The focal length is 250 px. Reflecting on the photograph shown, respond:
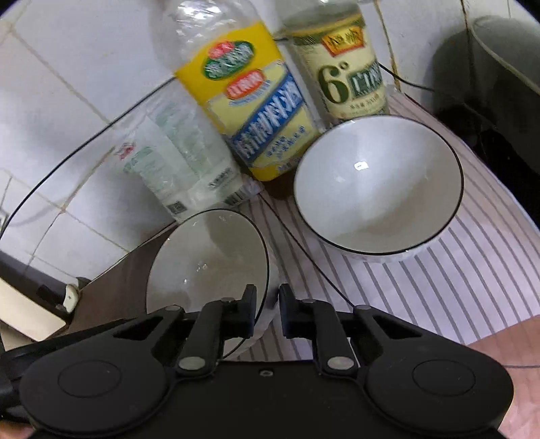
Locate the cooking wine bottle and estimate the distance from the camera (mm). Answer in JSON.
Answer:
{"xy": [257, 111], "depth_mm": 176}

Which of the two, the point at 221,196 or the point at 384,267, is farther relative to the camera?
the point at 221,196

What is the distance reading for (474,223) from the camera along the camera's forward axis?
0.154 metres

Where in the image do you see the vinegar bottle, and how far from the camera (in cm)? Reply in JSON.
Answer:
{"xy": [344, 74], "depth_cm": 16.5}

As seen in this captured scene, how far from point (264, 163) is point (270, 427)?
204mm

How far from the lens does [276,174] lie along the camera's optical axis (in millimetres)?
229

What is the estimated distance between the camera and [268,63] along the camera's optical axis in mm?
148

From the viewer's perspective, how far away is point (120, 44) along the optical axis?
0.148m

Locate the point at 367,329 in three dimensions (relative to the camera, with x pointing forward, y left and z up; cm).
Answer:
(7.5, -3.4, -3.2)

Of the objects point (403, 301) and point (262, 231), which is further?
point (262, 231)

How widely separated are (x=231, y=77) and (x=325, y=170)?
3.98 inches

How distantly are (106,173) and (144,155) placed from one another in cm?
7.5

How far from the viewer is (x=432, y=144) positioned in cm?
14.5

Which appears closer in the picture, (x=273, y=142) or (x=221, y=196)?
(x=273, y=142)

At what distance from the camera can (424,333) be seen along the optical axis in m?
0.066

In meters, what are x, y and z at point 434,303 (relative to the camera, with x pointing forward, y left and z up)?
(0.148, -0.123, -0.051)

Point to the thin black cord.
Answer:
(318, 268)

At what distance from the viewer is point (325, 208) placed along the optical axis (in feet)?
0.609

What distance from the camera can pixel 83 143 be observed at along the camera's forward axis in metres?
0.210

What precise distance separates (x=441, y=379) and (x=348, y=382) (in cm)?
2.4
